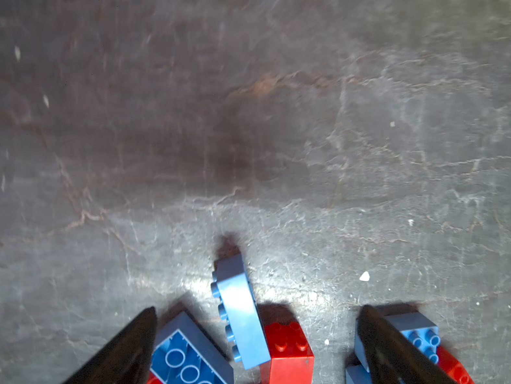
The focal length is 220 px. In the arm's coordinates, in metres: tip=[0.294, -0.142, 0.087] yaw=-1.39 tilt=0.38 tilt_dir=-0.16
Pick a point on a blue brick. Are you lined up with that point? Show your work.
Blue brick: pixel (230, 286)
Where the gripper would land: (243, 264)
Gap right in the picture: about -0.010 m
Gap up in the picture: about -0.009 m
Picture right, in the arm's axes = (cos(yaw), sin(yaw)) = (cos(-1.39), sin(-1.39)) = (0.180, -0.984)
Picture up, in the arm's axes = (-sin(yaw), cos(yaw)) = (0.984, 0.180)
Move = gap right * picture right + gap up * picture up = -0.010 * (0.180, -0.984) + (-0.009) * (0.984, 0.180) = (-0.011, 0.008) m
New position = tip + move = (0.294, -0.142) + (-0.011, 0.008) = (0.283, -0.134) m
Length of the move = sqrt((-0.011)^2 + 0.008^2) = 0.014 m
Lined up (within 0.02 m)? 0.014 < 0.02, so yes
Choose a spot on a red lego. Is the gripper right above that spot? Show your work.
Red lego: pixel (286, 373)
Where the gripper would land: (243, 264)
Gap right in the picture: about 0.030 m
Gap up in the picture: about -0.075 m
Picture right, in the arm's axes = (cos(yaw), sin(yaw)) = (cos(-1.39), sin(-1.39)) = (0.180, -0.984)
Picture up, in the arm's axes = (-sin(yaw), cos(yaw)) = (0.984, 0.180)
Move = gap right * picture right + gap up * picture up = 0.030 * (0.180, -0.984) + (-0.075) * (0.984, 0.180) = (-0.068, -0.043) m
New position = tip + move = (0.294, -0.142) + (-0.068, -0.043) = (0.226, -0.185) m
Length of the move = sqrt((-0.068)^2 + (-0.043)^2) = 0.080 m
Lined up (within 0.02 m)? 0.080 >= 0.02, so no
